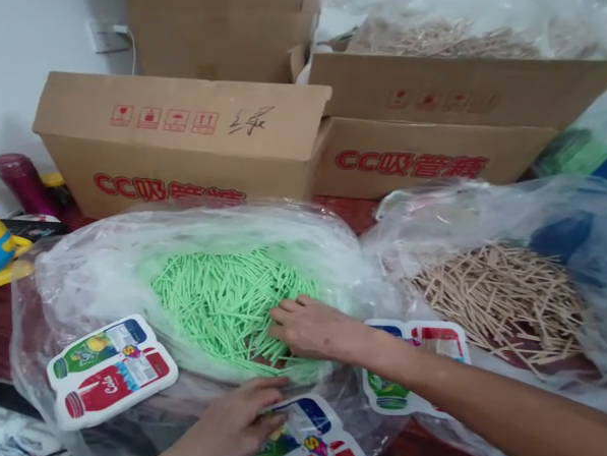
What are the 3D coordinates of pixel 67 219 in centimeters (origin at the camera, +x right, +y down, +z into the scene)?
(-56.5, -2.9, 67.9)

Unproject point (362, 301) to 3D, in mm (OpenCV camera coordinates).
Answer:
(72, 126, 434)

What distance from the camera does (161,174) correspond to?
50.8 cm

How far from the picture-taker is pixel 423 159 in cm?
74.5

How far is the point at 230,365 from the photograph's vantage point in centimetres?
39.4

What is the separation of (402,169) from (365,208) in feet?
0.468

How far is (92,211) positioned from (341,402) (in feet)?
2.095

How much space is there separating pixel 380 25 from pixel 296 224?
562 mm

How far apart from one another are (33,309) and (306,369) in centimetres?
41.1

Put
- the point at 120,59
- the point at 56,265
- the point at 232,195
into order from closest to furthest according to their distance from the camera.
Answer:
the point at 56,265 < the point at 232,195 < the point at 120,59

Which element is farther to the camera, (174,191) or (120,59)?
(120,59)

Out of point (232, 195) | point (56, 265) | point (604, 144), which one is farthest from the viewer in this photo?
point (604, 144)

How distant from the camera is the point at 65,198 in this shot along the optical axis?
0.663m

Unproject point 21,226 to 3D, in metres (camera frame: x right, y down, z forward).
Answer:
(-0.589, -0.003, 0.572)

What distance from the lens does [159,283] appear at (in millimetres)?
466

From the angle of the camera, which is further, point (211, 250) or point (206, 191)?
point (206, 191)

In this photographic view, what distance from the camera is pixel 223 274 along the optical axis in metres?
0.498

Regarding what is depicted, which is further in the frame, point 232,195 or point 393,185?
point 393,185

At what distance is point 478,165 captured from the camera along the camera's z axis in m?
0.771

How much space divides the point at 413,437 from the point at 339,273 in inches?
9.72

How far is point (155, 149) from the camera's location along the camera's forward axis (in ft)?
1.549

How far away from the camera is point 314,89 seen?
1.501ft

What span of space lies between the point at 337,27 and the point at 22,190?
1102mm
